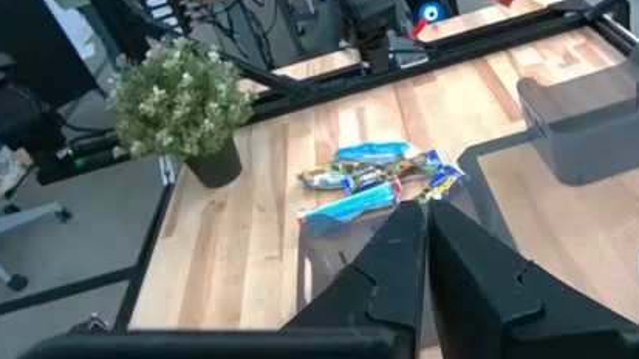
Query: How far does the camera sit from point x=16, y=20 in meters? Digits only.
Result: 3.09
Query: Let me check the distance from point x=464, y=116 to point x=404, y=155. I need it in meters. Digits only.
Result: 0.13
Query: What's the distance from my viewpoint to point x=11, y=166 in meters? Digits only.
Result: 2.94
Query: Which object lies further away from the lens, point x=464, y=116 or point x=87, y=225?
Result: point x=87, y=225
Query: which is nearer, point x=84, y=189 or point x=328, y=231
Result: point x=328, y=231
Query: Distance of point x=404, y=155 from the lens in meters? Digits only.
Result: 0.66
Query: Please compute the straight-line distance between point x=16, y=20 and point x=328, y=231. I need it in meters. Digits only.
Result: 3.20
